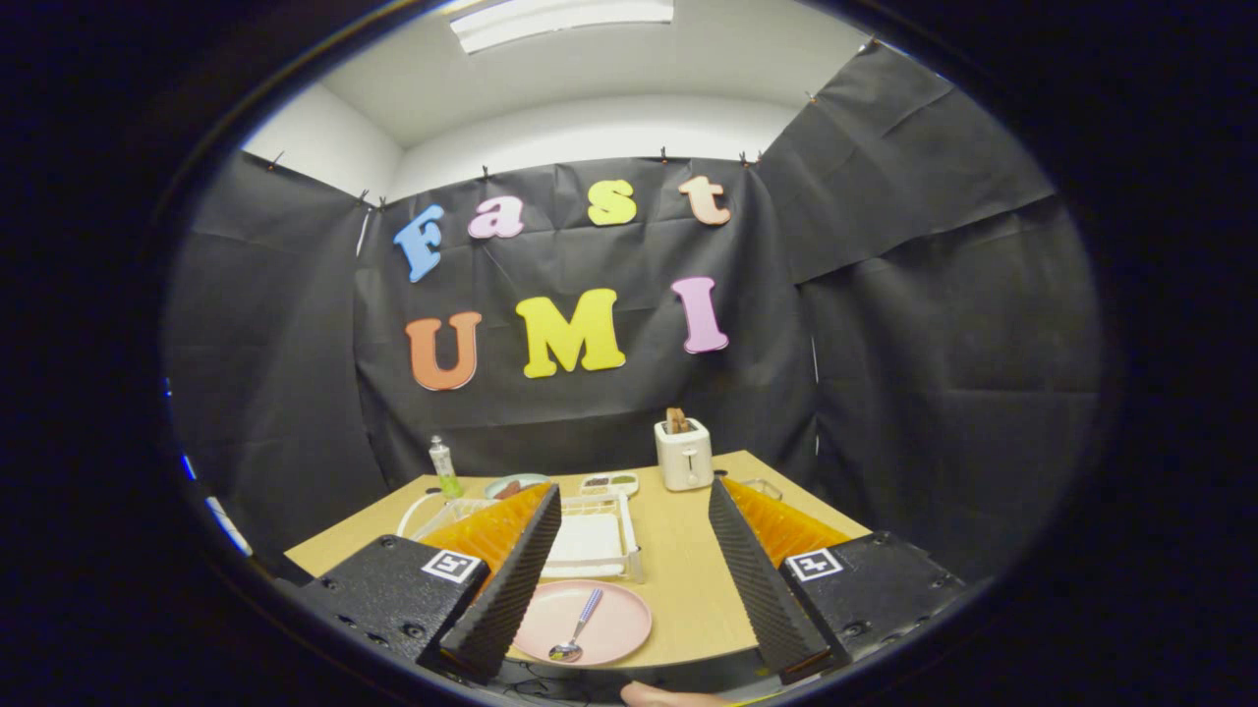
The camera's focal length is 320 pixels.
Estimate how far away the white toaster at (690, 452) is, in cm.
78.2
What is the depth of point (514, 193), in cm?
105.5
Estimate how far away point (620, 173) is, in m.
1.11
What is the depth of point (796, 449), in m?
1.10
